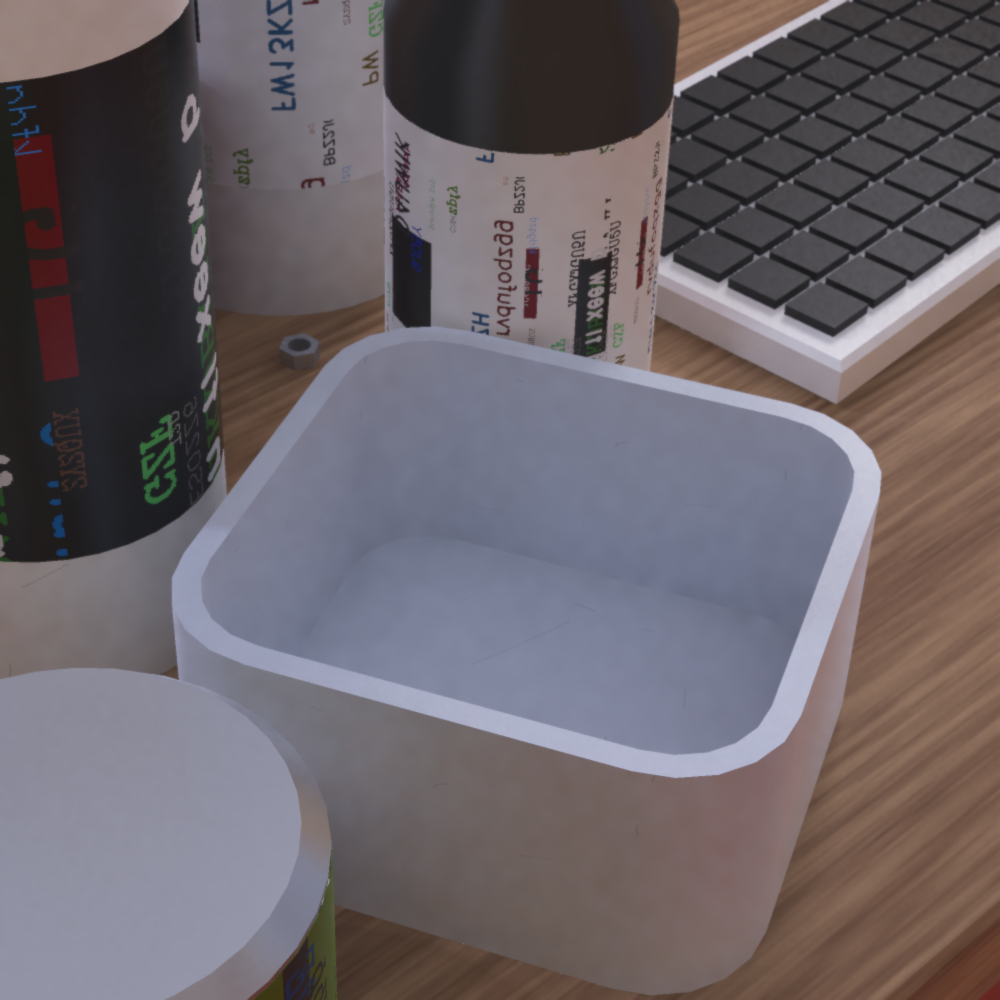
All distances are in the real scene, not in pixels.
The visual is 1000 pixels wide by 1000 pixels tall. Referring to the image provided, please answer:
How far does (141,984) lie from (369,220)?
33.8 cm

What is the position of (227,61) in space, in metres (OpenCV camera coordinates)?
(-0.069, -0.112, 0.539)

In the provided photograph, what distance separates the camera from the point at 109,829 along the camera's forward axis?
28.9 centimetres

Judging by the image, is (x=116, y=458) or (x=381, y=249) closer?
(x=116, y=458)

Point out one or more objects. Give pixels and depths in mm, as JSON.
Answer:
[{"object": "nut", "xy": [299, 352], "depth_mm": 563}]

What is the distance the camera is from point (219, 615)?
1.390ft

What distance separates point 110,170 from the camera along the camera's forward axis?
1.288 ft

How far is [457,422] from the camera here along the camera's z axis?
0.486 metres

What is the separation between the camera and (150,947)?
0.897ft

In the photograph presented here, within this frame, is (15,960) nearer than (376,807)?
Yes

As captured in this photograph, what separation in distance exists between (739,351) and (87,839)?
32.1 centimetres

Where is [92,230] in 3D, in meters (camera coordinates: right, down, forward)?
(-0.077, -0.051, 0.397)

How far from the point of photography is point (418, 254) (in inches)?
18.66

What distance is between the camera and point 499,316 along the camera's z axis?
472 millimetres

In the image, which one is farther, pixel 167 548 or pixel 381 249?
pixel 381 249

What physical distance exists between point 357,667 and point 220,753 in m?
0.171

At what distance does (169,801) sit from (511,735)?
0.096m

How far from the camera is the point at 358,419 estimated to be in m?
0.475
